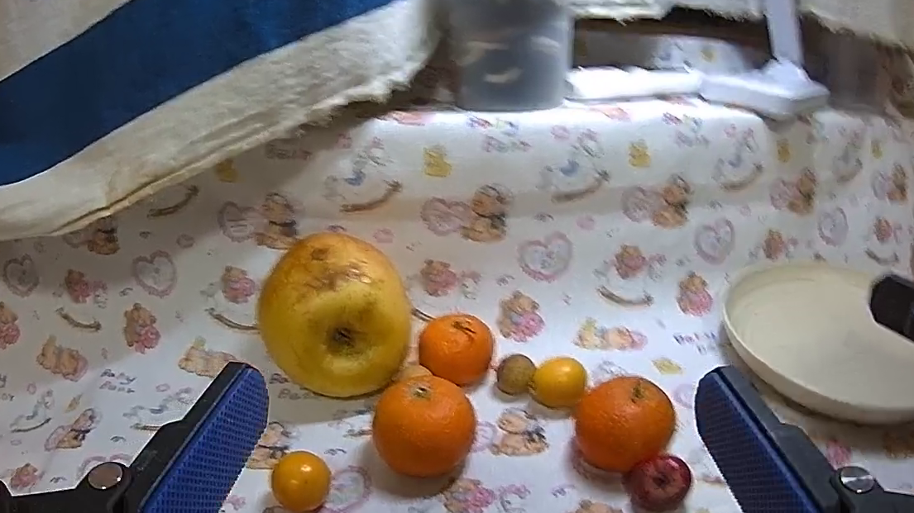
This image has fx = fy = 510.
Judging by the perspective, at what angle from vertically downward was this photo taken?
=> 66°
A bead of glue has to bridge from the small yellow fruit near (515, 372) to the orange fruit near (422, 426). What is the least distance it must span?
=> 49 mm
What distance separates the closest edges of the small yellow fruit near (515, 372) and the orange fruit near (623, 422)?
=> 52 mm
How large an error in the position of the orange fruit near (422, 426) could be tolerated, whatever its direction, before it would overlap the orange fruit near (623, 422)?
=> 47 mm
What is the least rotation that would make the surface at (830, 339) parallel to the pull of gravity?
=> 87°
